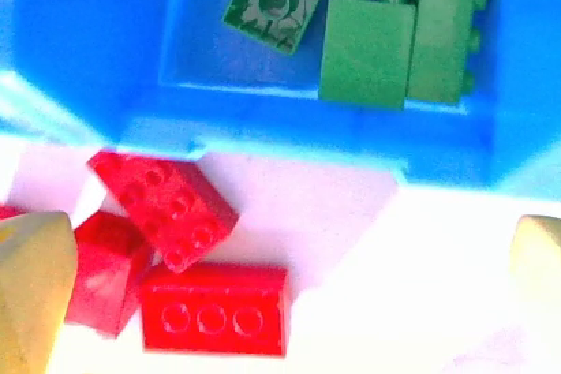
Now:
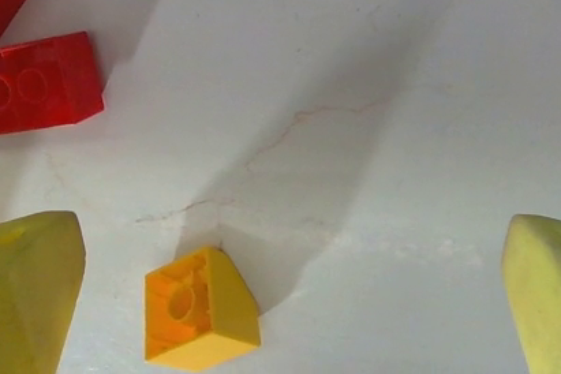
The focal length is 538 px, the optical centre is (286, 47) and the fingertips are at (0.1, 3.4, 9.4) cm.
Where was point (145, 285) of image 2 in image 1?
out of view
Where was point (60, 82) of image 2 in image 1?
[277, 323]
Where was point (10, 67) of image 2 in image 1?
[230, 302]
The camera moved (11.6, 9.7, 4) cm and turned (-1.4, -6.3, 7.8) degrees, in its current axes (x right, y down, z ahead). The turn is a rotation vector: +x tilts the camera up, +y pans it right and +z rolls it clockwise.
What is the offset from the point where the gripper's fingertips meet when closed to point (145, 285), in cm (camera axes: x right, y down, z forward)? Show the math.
Match in image 1: out of view, so can't triangulate
Estimated depth ~ 20.6 cm
Right of the camera = (x - centre x) * depth / focal length = (145 - 286) * 20.6 / 538 = -5.4 cm
Down from the camera = (y - centre y) * depth / focal length = (285 - 47) * 20.6 / 538 = 9.1 cm
From the fingertips = (right, down, depth) - fingertips = (-5.4, 9.1, 20.6) - (0.1, 3.4, 9.4) = (-5.5, 5.7, 11.2) cm
Between the fingers? no
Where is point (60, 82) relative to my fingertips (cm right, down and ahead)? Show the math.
Match in image 1: (277, 323)
Lens distortion: small
Corrected for the turn = (277, 323) rotated by (1.4, 6.3, -7.8) degrees = (372, 303)
Disparity in x = 372 - 60 = 312 px
Pixels from centre = 372 - 286 = 86 px
Depth = (focal length * move right - pixels from centre * move ahead) / disparity = (538 * 11.6 - 86 * 4) / 312 = (6240.8 - 344) / 312 = 5896.8 / 312 = 18.9 cm
Right of the camera = (x - centre x) * depth / focal length = (60 - 286) * 18.9 / 538 = -7.9 cm
Down from the camera = (y - centre y) * depth / focal length = (82 - 47) * 18.9 / 538 = 1.2 cm
From the fingertips = (right, down, depth) - fingertips = (-7.9, 1.2, 18.9) - (0.1, 3.4, 9.4) = (-8.0, -2.2, 9.5) cm
Between the fingers? no
